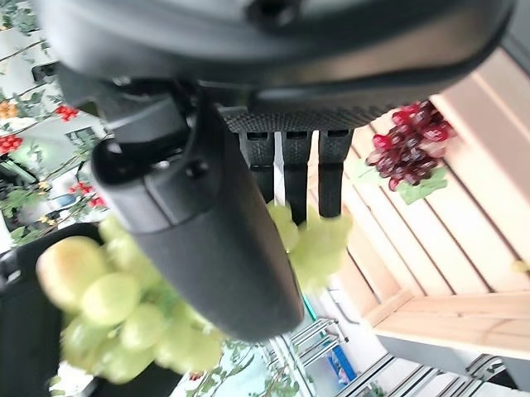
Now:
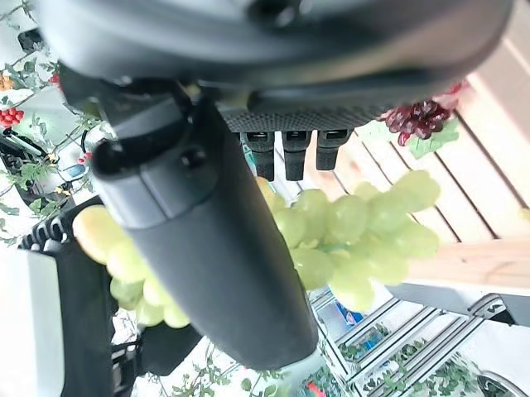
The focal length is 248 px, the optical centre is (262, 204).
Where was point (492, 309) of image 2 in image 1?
[491, 369]
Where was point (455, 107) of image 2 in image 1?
[443, 156]
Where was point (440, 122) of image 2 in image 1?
[428, 170]
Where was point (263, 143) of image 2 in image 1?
on the gripper
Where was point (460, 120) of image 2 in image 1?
[448, 168]
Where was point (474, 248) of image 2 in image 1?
[469, 302]
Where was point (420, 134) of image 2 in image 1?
[409, 180]
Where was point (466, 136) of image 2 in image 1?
[455, 185]
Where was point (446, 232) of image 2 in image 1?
[440, 283]
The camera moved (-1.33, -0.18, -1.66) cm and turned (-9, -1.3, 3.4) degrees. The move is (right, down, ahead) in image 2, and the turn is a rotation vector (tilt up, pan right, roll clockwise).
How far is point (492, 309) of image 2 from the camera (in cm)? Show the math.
Same point in image 1: (491, 369)
Lens distortion: too large to triangulate
Depth by eye: about 49.8 cm
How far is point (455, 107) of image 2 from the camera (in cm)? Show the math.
Same point in image 1: (443, 156)
Lens distortion: small
Without the rotation = (443, 156) rotated by (9, 1.3, -3.4) degrees = (456, 101)
Parallax in y = 101 - 107 = -6 px, too small to triangulate
Depth by eye: about 35.7 cm
